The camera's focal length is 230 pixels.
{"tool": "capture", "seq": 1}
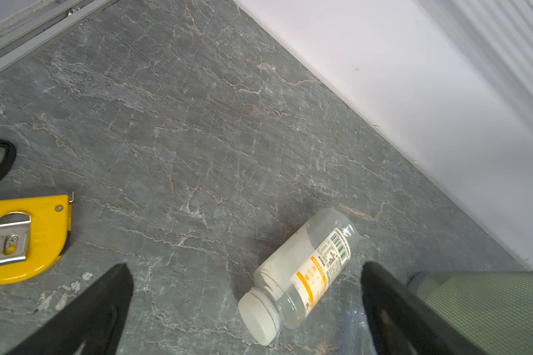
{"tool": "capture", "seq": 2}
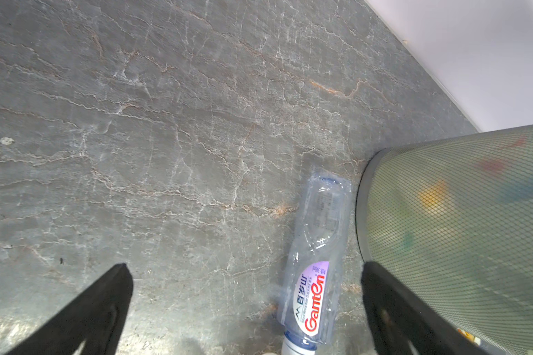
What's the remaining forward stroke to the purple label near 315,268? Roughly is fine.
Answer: 9 centimeters
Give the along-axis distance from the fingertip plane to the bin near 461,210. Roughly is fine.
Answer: 12 centimeters
